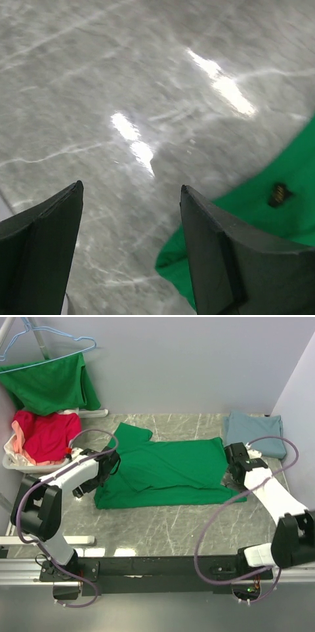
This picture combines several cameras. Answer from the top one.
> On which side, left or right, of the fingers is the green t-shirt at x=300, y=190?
From what I can see, right.
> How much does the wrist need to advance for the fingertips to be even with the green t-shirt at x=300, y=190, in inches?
0.7 in in the pointing direction.
